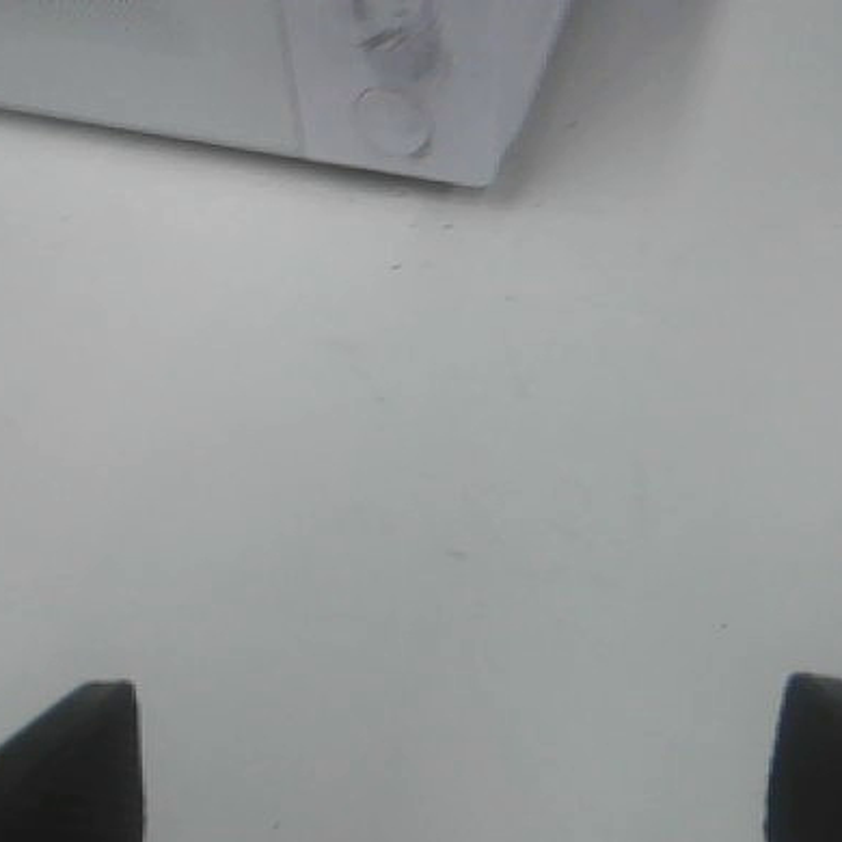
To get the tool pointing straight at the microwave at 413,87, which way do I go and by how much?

0.009 m left, 0.062 m up.

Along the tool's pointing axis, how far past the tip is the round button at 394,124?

0.402 m.

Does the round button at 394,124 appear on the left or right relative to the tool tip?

Left.

